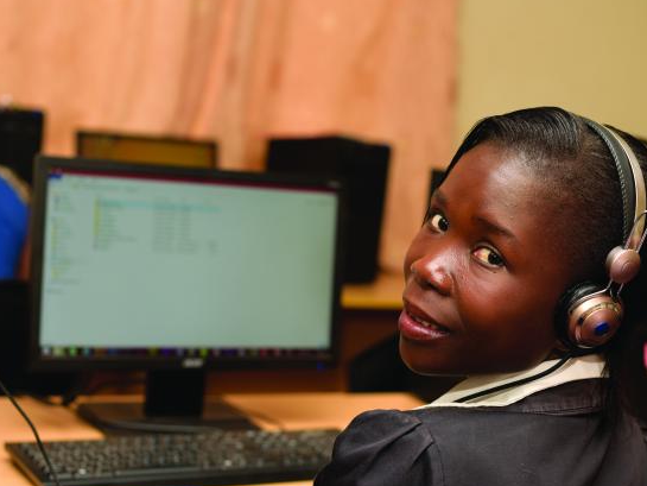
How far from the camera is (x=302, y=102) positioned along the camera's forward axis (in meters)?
3.19

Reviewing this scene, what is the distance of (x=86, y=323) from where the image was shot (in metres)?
1.56

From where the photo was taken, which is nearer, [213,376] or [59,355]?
[59,355]

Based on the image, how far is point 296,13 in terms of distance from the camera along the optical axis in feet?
10.4

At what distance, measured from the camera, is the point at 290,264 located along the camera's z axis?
1.71 m

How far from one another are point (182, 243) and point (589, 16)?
2.46 meters

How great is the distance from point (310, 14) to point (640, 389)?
71.3 inches

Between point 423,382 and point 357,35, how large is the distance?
163 centimetres

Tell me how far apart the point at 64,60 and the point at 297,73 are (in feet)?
2.41

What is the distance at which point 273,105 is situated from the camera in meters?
3.16

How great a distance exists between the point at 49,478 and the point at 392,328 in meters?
1.83

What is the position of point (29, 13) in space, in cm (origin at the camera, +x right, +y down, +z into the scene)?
(-82, -64, 280)

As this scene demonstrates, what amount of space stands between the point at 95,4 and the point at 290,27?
62 cm

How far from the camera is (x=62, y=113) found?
2.86 metres

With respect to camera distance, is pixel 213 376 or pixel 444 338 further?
pixel 213 376

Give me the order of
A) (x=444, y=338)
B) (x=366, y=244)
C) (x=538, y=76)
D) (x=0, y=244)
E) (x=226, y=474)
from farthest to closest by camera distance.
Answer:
(x=538, y=76) → (x=366, y=244) → (x=0, y=244) → (x=226, y=474) → (x=444, y=338)

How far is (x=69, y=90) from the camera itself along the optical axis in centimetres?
286

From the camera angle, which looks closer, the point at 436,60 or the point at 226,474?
the point at 226,474

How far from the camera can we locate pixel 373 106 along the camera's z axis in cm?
330

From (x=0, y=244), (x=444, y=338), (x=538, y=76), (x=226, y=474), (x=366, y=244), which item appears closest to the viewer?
(x=444, y=338)

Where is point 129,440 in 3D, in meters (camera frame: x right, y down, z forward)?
(-0.28, 0.29, 1.44)

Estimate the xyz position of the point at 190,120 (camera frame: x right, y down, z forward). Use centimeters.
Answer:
(-40, -37, 303)

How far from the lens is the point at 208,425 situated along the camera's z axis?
166 centimetres
